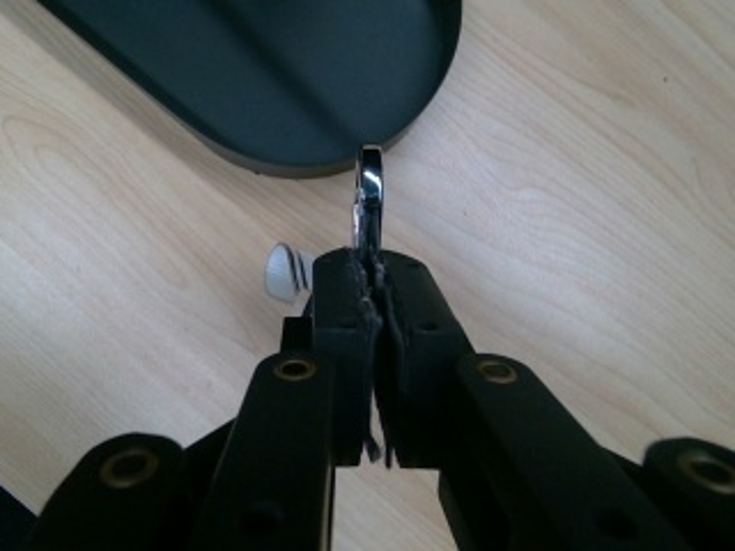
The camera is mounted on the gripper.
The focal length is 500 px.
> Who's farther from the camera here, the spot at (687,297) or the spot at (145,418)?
the spot at (687,297)
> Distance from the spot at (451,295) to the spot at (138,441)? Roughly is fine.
around 22 centimetres
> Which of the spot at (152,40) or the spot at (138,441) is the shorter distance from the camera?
the spot at (138,441)
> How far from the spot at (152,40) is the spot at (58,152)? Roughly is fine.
around 8 centimetres
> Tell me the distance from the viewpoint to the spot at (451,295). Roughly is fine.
around 26 centimetres
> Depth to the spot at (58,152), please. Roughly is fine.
around 24 centimetres
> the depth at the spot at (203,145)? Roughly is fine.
around 25 centimetres
